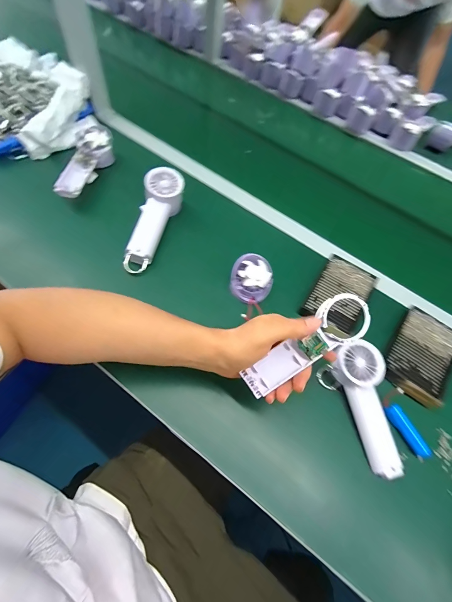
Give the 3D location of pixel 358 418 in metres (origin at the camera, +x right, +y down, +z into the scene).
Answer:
(0.182, 0.161, 0.390)

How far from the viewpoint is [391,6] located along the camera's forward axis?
4.122ft

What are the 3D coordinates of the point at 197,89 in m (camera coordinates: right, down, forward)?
(-0.101, -0.752, 1.013)

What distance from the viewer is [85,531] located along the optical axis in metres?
0.345

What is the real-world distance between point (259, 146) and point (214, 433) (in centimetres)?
106.7

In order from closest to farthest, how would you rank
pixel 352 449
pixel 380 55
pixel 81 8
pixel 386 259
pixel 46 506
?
pixel 46 506 < pixel 352 449 < pixel 81 8 < pixel 386 259 < pixel 380 55

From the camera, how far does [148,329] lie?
1.097 ft

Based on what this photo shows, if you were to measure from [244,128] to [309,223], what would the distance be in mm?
472

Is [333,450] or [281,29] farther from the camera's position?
[281,29]

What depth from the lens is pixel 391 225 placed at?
1133 mm

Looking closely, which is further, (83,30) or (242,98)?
(242,98)

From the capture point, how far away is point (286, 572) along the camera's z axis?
56.4 cm

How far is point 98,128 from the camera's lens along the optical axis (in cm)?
56.4

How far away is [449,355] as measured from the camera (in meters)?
0.445

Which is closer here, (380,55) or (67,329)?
(67,329)

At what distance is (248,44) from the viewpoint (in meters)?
0.846

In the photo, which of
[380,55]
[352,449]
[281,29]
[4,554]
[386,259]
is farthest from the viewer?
[380,55]

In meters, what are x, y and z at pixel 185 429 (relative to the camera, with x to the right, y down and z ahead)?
(-0.060, 0.193, 0.427)

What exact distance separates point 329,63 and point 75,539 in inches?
43.33

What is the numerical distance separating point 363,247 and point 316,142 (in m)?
0.467

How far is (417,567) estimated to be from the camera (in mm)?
339

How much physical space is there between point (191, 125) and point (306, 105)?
40.4 cm

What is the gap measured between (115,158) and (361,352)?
1.993 ft
